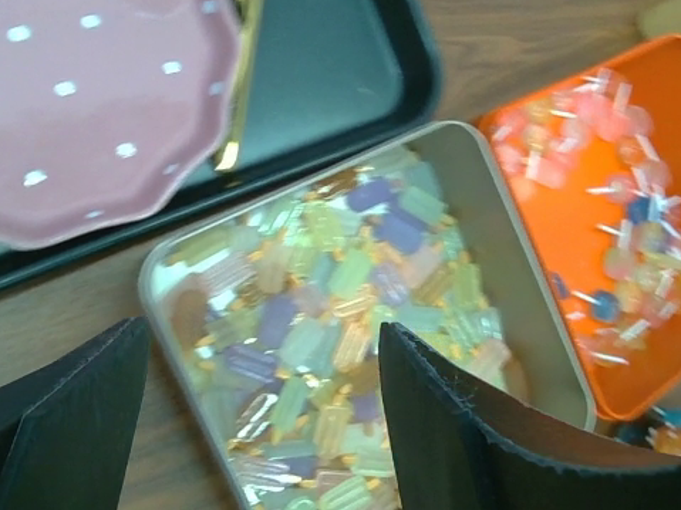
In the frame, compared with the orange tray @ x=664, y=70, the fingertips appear lower.
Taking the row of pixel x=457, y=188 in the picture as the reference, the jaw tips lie below it.
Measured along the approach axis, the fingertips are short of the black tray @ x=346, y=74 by 20.6 cm.
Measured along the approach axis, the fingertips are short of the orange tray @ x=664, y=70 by 24.4 cm.
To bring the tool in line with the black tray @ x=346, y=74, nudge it right.
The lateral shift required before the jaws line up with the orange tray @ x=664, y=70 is 25.5 cm right.
